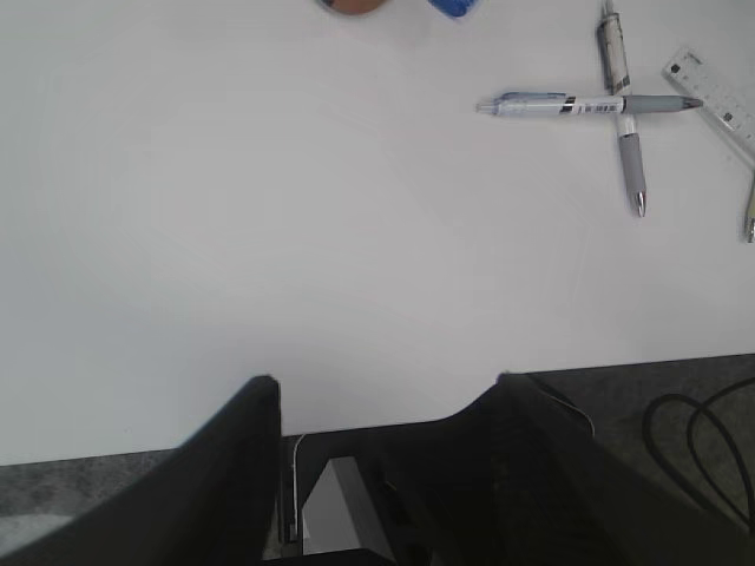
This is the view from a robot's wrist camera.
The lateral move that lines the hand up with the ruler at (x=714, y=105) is 23.1 centimeters to the right.
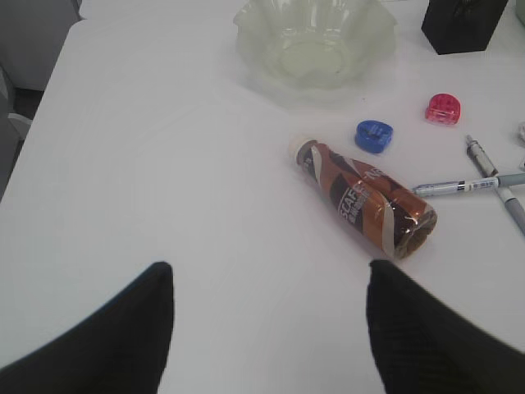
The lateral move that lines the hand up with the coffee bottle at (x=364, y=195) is 8.8 centimeters to the right.
